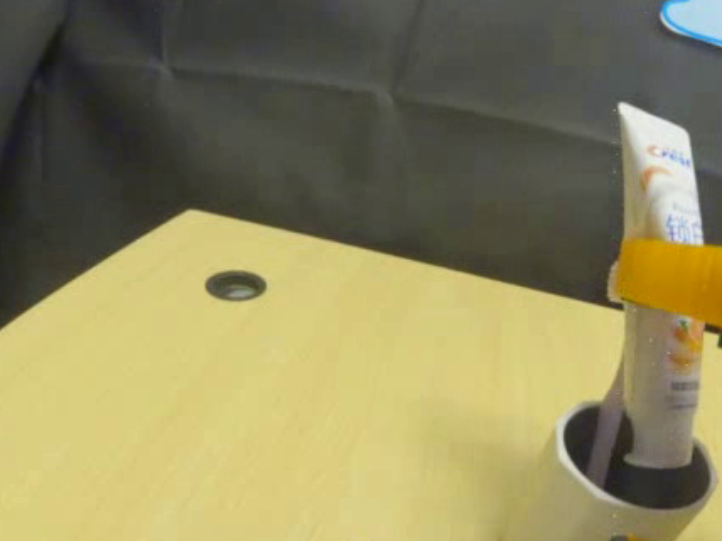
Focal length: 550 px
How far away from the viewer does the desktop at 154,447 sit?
~288 mm

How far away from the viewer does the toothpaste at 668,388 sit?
~170 mm

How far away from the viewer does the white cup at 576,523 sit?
~185 mm

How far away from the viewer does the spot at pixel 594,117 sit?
~561 mm

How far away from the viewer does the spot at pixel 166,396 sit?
~331 mm

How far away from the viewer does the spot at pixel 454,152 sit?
~621 mm

